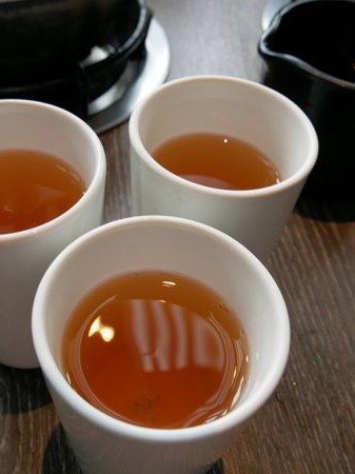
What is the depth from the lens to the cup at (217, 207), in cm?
24.5
